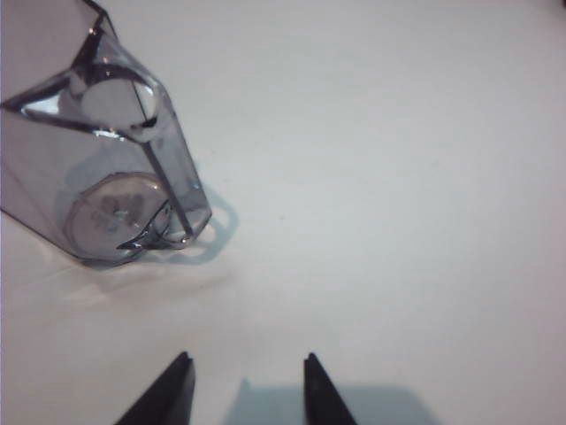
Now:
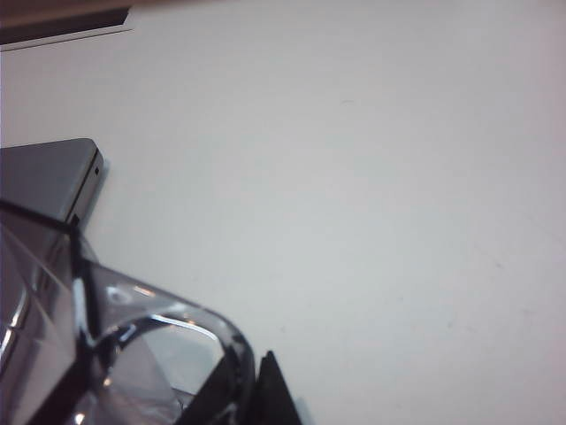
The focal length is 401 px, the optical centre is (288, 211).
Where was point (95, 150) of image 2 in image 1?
out of view
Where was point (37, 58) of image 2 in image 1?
out of view
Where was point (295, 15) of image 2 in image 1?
out of view
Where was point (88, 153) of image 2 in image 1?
out of view
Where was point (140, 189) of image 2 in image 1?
out of view
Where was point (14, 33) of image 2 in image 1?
out of view
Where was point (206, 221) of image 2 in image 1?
out of view
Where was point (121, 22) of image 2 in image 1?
out of view
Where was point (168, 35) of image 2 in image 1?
out of view
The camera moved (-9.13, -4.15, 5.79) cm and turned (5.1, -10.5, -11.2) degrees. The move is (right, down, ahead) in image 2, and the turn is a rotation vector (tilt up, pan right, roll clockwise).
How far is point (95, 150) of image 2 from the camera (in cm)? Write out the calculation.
Match in image 1: out of view, so can't triangulate
Depth by eye ≈ 25.4 cm
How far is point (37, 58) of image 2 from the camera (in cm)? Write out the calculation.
Match in image 1: out of view, so can't triangulate
Depth by eye ≈ 39.7 cm
